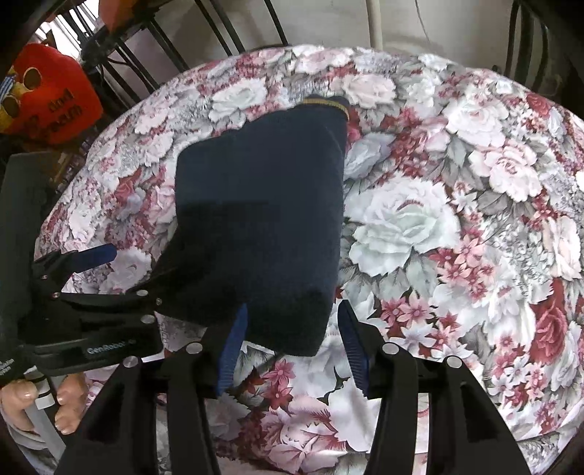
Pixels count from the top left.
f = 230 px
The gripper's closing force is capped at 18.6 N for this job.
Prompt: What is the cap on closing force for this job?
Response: 18.6 N

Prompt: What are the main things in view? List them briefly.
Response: Patterned fabric, dark item, black gripper, part of a hand, red object

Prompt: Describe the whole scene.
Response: A dark, soft-looking item lies on fabric printed with pink, red and white flowers. Black gripper parts come in from the left and bottom, with part of a person's hand at the lower left. A red object and some thin dark bars or legs show near the top.

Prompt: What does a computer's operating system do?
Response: It manages the computer's hardware and lets other programs run.

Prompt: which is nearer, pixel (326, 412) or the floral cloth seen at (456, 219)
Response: pixel (326, 412)

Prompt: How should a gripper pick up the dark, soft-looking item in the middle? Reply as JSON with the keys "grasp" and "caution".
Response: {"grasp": "pinch a raised fold or edge and lift slowly", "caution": "avoid catching the fabric underneath"}

